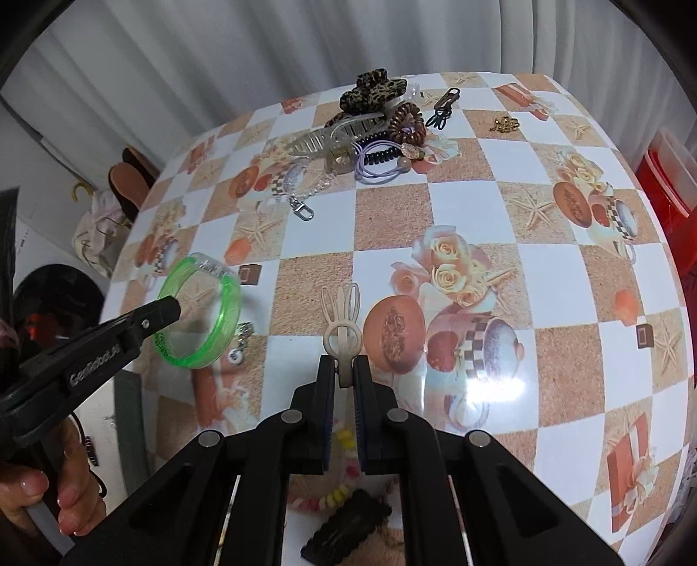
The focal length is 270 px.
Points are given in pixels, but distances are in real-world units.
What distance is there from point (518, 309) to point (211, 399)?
24.3cm

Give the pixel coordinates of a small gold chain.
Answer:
(505,124)

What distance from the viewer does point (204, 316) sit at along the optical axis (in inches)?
8.91

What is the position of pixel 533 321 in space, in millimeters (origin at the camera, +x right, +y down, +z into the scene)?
(130, 17, 147)

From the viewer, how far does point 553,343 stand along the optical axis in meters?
0.137

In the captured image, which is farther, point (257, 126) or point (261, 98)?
point (261, 98)

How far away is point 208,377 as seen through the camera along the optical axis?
0.201 meters

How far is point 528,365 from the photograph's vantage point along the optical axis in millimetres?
139

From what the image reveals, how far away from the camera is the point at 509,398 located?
136mm

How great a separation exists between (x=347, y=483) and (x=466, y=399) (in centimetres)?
9.3

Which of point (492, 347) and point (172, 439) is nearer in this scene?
point (492, 347)

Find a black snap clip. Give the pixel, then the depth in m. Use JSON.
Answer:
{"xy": [349, 523], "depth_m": 0.127}

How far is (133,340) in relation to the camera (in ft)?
0.322

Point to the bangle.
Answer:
[227,314]

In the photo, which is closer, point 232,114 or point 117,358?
point 117,358

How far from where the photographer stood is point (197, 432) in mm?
185

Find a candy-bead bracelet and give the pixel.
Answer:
[336,492]

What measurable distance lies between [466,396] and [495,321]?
53 millimetres

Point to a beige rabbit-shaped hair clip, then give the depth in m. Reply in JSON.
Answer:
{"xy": [342, 318], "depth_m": 0.141}

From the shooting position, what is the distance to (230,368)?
0.199 m

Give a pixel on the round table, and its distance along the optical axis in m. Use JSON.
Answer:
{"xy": [392, 205], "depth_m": 0.212}

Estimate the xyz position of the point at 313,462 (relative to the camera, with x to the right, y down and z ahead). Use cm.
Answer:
(-0.7, 4.5, 6.3)

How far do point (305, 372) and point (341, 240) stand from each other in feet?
0.347
